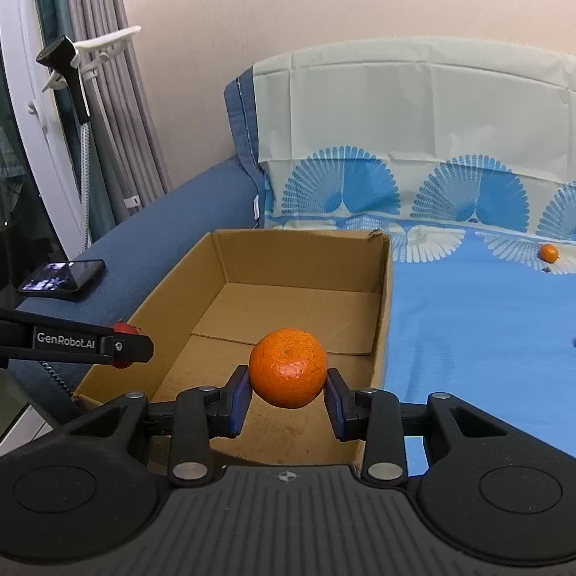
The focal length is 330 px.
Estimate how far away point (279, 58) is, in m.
0.629
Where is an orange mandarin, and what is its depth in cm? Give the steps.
Pixel: (288, 373)
Endpoints: (288, 328), (288, 409)
Apparent size = 409 - 328 = 81 px
Real size ≈ 3.5 cm
Distance from the camera = focal length × real size / apparent size = 330 × 3.5 / 81 = 14.3 cm
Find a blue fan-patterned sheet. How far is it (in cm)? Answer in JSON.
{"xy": [491, 319], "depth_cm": 44.2}
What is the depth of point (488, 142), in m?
0.541
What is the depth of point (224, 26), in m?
0.711
